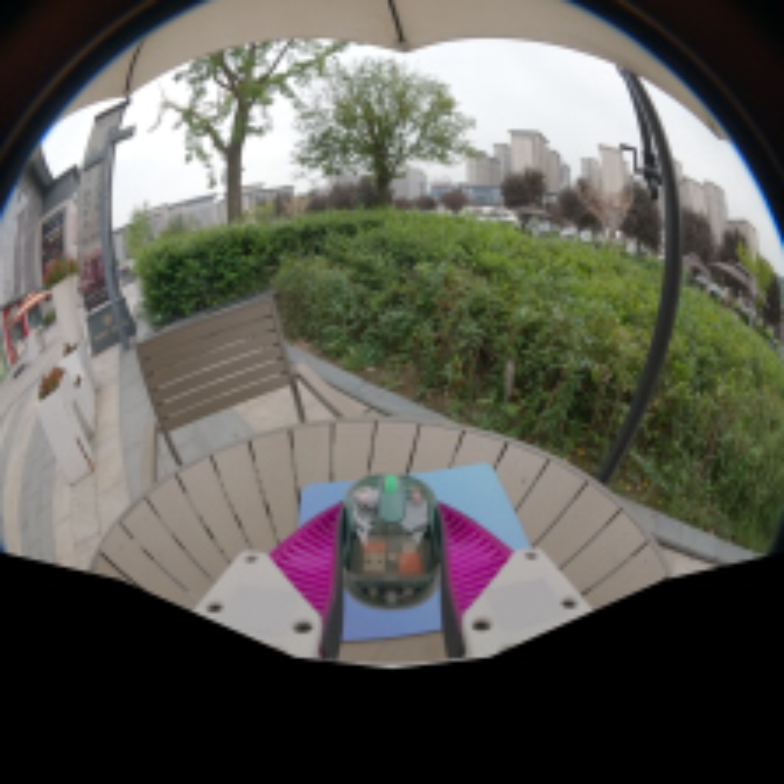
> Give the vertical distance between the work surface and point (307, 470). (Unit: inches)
0.0
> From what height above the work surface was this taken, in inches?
12.4
